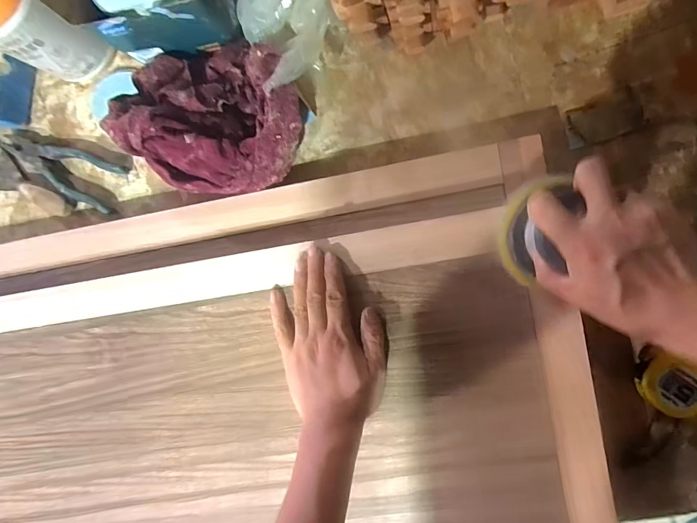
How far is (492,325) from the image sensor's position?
15.76 inches

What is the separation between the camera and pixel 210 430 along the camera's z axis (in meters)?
0.480

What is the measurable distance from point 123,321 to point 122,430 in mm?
130

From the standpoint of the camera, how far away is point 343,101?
49.9 centimetres

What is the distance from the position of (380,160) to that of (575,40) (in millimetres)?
260

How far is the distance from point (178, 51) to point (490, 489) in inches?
24.70

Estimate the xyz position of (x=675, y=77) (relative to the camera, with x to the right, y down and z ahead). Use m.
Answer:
(0.358, -0.202, 0.401)

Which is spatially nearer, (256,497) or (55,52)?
(256,497)

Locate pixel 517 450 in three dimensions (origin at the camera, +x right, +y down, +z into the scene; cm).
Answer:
(17.7, 19.8, 39.9)

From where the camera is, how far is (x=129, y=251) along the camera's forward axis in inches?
21.47

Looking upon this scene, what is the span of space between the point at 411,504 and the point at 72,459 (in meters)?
0.440

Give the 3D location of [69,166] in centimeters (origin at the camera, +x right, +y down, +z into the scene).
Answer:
(-37.9, -13.2, 59.2)

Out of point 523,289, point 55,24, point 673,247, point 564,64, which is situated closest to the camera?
point 673,247

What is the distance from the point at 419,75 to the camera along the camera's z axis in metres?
0.473

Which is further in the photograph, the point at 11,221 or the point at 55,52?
the point at 11,221

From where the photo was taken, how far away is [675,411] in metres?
0.376

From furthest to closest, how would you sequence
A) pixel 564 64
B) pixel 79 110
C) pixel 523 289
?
pixel 79 110, pixel 564 64, pixel 523 289

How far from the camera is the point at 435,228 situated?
0.421 meters

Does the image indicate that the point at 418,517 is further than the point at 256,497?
No

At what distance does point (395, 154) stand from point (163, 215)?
301mm

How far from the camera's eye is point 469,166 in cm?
43.3

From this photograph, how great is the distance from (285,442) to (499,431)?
9.32 inches

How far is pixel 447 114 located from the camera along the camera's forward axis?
465 millimetres
